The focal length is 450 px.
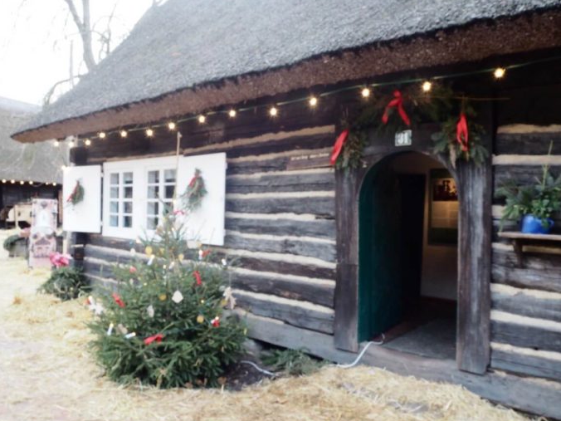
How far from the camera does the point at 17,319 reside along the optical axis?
6383 millimetres

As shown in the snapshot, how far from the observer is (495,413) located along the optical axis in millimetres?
3277

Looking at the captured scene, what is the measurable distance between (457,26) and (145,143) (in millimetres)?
4865

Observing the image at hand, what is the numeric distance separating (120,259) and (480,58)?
5.79 m

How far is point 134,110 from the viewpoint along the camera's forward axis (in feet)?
17.7

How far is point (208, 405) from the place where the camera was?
365 centimetres

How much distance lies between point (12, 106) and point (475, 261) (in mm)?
28017

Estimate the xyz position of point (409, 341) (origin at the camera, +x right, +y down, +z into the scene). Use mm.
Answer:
(1286, 1307, 4527)

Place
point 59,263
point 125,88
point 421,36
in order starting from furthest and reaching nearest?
point 59,263 → point 125,88 → point 421,36

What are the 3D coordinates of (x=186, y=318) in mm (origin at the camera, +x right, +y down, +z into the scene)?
(-863, 988, 4143)

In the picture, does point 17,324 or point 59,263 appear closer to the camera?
point 17,324

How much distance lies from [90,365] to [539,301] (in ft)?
13.6

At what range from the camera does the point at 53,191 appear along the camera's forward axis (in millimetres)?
23732

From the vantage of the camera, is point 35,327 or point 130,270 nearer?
point 130,270

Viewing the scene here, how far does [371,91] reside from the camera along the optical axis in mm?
4065

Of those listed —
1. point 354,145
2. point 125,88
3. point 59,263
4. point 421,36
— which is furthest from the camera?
point 59,263

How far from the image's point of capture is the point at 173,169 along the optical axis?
622 cm

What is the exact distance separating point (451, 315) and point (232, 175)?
129 inches

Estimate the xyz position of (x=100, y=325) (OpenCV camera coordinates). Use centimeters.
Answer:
(-170, 109, 428)

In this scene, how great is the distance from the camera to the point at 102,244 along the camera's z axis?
7.49 metres

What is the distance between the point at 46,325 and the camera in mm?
6071

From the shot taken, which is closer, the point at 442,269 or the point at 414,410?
the point at 414,410

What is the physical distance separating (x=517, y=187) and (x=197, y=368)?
9.86ft
